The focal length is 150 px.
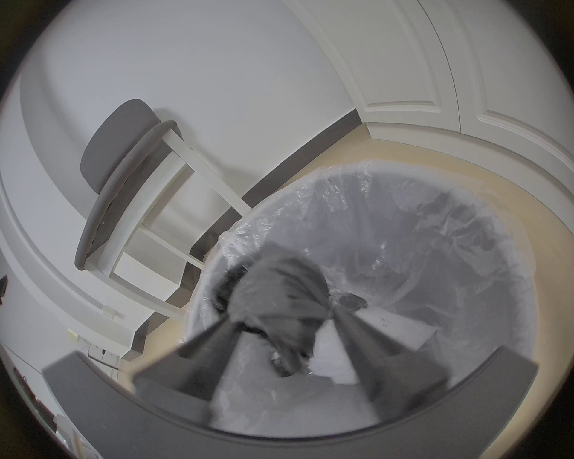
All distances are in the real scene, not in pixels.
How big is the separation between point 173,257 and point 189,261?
0.114m

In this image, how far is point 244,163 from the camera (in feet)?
2.263

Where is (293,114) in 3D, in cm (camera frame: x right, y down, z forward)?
(2.9, -55.2, 62.5)

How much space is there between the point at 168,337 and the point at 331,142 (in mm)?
1342

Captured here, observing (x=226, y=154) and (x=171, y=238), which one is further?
(x=171, y=238)

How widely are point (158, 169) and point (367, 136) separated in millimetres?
797

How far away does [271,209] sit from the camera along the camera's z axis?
161 mm

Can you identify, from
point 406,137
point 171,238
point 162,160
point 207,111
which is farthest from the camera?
point 171,238

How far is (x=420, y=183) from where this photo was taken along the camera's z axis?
7.4 cm

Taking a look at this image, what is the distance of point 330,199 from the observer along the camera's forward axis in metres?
0.141

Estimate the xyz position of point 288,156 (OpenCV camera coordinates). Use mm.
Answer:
(10, -374, 731)

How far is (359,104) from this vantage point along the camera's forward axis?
45.8 cm

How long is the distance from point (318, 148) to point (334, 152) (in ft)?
0.349

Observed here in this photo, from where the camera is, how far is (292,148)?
71.5 cm

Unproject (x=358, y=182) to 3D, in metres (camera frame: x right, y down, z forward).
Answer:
(0.058, -0.040, 0.116)

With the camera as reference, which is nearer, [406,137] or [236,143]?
[406,137]

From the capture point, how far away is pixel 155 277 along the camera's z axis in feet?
1.741

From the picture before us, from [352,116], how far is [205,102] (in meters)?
0.738

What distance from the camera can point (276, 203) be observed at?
6.26 inches

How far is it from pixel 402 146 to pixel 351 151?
0.227 meters

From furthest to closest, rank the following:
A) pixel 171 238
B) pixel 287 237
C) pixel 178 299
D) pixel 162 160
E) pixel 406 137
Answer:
pixel 171 238
pixel 178 299
pixel 406 137
pixel 162 160
pixel 287 237

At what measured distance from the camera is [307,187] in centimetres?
14.4
